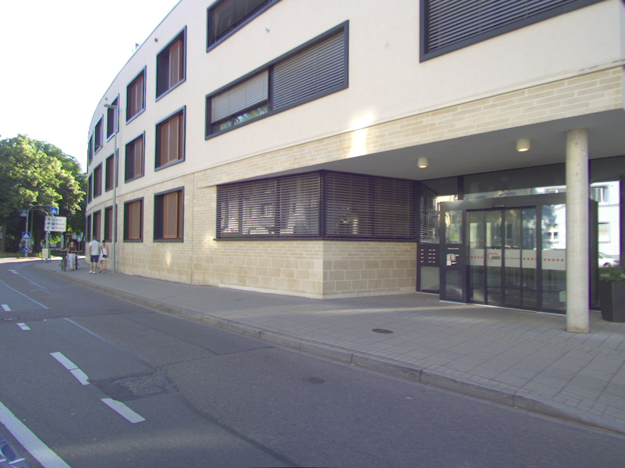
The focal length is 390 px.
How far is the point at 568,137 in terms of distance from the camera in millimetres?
6313

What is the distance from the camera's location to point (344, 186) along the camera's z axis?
1068cm

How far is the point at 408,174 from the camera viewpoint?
29.8 feet

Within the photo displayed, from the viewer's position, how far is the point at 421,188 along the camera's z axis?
11.3 meters

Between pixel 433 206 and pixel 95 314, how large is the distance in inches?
458

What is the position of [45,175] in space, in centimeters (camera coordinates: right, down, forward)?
(-3522, -754, 4981)

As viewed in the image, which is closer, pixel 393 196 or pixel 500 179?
pixel 500 179

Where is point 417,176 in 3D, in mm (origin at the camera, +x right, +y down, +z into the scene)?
(2337, -1260, 8800)

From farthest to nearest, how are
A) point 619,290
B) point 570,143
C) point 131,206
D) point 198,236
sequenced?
point 131,206
point 198,236
point 619,290
point 570,143

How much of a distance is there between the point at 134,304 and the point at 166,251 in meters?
3.35

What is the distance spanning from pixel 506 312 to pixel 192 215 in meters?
10.3

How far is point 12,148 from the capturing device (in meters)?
49.2

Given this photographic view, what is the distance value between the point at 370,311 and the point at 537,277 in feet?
12.8

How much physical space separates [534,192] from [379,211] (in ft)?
15.2

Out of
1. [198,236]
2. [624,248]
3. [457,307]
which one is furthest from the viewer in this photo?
[198,236]

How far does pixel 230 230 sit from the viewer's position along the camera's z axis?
1255 centimetres

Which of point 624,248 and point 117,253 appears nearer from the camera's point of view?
point 624,248

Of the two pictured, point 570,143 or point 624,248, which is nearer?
point 570,143

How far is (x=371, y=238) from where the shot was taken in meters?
11.1

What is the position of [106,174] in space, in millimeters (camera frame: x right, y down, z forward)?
(-12571, -3513, 23254)

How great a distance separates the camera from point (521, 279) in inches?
352

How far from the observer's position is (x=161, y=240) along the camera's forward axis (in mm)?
16180

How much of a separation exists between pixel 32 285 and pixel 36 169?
38.1 metres
